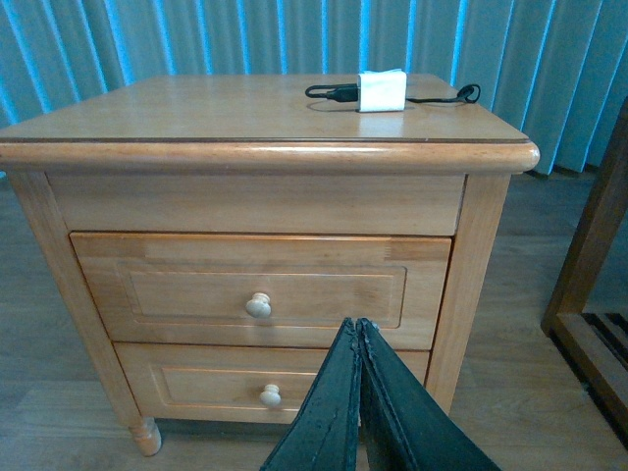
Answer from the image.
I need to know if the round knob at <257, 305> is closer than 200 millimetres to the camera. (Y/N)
N
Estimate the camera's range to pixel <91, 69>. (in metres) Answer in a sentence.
Looking through the camera, pixel <91, 69> is about 1.272 metres away.
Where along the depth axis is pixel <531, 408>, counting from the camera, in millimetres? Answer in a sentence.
The z-distance from the camera to pixel <531, 408> is 656 millimetres.
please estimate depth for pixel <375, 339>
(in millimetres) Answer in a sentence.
The distance from the camera to pixel <375, 339> is 89 millimetres.
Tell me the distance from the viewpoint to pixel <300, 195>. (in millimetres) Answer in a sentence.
The range from the camera to pixel <300, 195> is 349 millimetres.
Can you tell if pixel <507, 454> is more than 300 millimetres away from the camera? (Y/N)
Y
